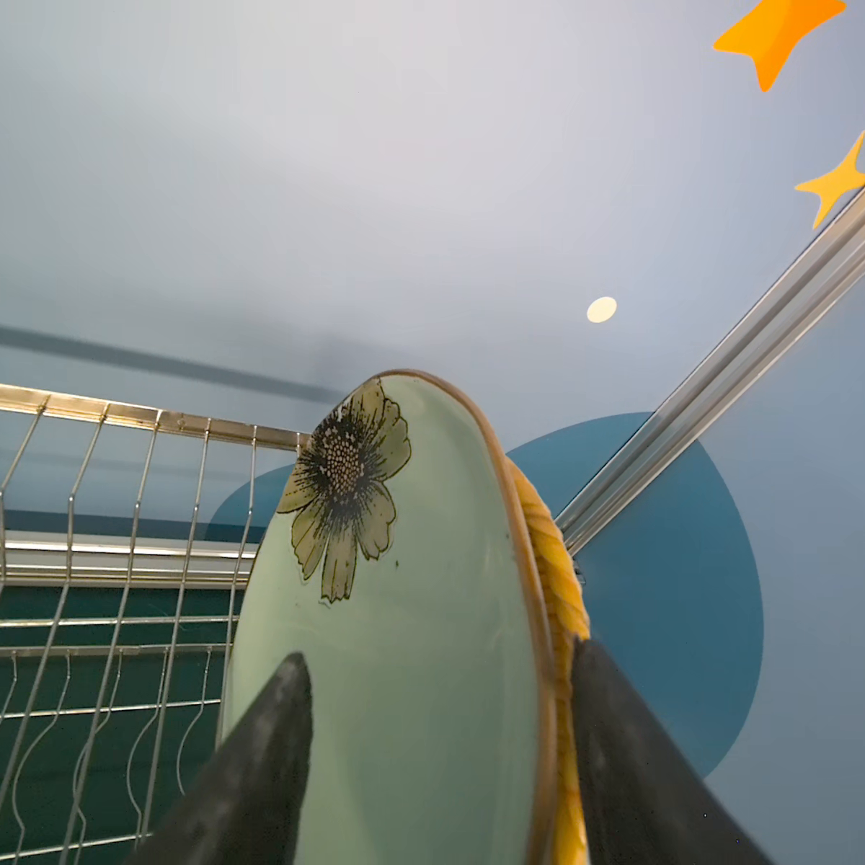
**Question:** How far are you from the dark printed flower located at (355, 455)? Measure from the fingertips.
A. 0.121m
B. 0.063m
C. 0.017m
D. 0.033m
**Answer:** A

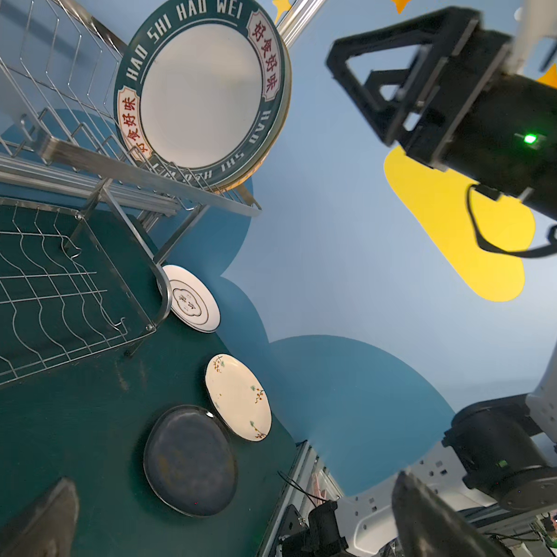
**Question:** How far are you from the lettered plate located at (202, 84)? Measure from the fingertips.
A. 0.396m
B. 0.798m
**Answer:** A

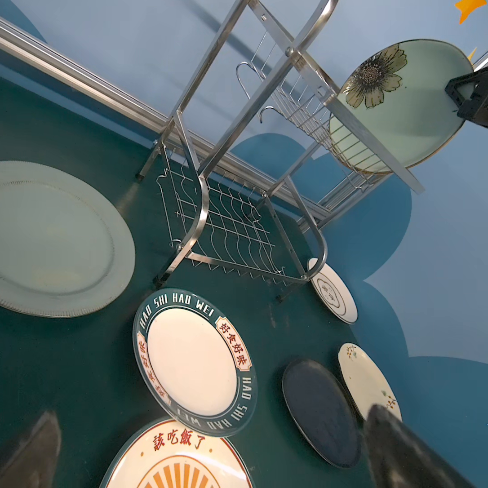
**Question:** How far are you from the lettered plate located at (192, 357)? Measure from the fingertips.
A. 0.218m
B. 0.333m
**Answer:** B

